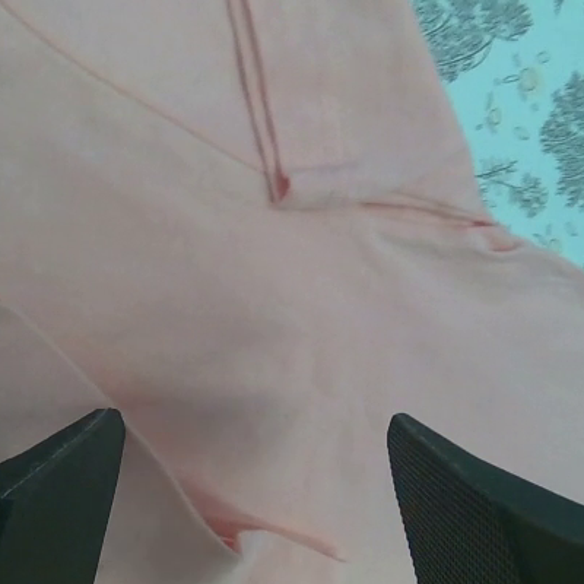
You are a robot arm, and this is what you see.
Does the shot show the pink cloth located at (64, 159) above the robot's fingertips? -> Yes.
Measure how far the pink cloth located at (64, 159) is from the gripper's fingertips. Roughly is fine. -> 9 centimetres from the fingertips.
